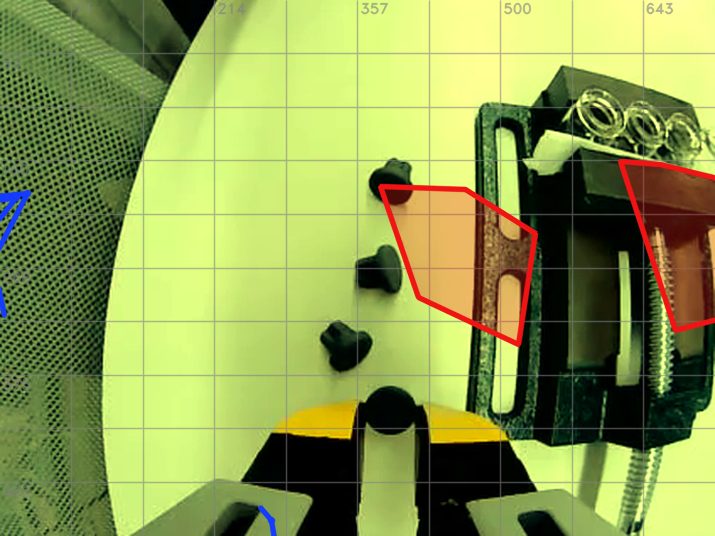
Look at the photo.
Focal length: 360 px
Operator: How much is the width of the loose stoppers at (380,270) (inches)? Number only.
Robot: 0.7
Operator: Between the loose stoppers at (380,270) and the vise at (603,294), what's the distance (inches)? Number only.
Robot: 3.3
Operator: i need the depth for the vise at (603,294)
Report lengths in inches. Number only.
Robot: 4.4
